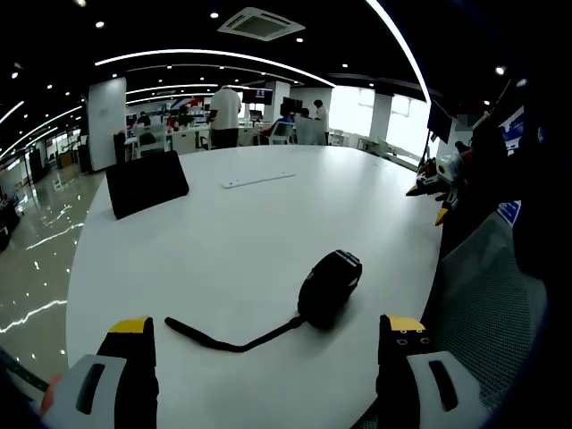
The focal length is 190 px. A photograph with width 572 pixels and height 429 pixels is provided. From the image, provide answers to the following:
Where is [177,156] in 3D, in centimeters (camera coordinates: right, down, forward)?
(-29.1, -20.5, 47.7)

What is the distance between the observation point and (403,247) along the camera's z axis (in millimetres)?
368

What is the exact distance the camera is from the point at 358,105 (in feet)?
16.098

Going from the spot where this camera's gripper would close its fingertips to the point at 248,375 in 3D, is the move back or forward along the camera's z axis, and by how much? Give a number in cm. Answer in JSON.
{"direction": "forward", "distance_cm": 4.3}

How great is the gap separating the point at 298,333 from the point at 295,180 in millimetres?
532

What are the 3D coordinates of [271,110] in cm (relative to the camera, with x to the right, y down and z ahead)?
(-20.8, -432.8, 611.9)

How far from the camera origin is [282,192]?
0.546m

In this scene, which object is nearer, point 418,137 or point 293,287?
point 293,287

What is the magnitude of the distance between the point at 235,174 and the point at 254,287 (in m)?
0.492

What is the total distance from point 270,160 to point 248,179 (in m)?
0.282

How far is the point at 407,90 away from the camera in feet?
11.577

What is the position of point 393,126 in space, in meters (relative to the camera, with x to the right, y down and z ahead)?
(3.526, -3.032, 4.351)

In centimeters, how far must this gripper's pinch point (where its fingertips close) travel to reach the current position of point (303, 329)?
12.5

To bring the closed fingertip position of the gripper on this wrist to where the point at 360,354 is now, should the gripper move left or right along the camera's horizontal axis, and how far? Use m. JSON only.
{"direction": "right", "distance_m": 0.101}

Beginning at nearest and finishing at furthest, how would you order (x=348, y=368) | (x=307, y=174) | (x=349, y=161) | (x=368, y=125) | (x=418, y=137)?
(x=348, y=368)
(x=307, y=174)
(x=349, y=161)
(x=418, y=137)
(x=368, y=125)

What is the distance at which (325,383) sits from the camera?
152 mm

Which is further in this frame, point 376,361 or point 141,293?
point 141,293

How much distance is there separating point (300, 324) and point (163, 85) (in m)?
7.677

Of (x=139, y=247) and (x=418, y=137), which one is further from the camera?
(x=418, y=137)

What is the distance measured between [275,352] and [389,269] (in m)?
0.254

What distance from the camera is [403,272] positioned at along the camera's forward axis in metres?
0.301

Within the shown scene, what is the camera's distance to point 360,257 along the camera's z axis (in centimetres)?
33.2

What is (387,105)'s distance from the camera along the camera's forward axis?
421.5 centimetres

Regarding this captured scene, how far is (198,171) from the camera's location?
67.8 cm

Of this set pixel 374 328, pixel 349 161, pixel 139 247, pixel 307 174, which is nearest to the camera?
pixel 374 328

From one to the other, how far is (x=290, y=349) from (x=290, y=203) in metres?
0.367

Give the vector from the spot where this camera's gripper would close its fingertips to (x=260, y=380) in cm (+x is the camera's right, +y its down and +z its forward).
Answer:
(-2.1, 10.6, 4.0)
